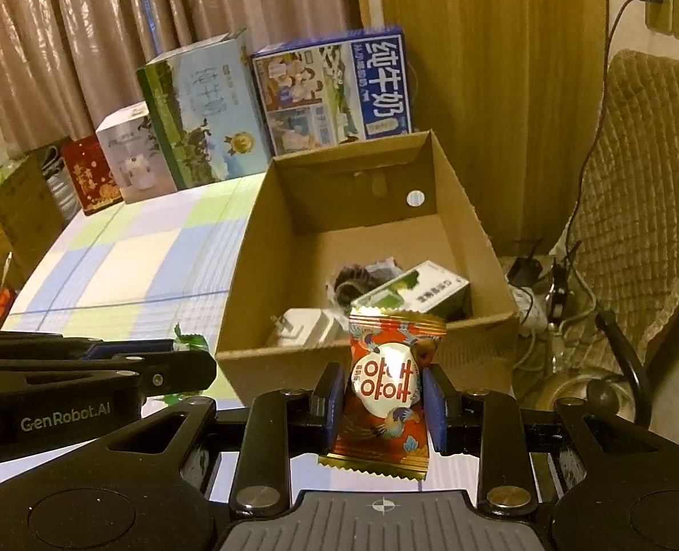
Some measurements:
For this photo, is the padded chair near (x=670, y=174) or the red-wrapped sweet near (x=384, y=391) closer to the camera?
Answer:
red-wrapped sweet
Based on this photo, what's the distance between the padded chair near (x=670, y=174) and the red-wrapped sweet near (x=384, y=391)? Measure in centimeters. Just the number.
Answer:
69.4
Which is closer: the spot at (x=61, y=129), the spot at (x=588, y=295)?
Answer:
spot at (x=588, y=295)
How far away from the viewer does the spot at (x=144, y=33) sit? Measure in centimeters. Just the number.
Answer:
133.4
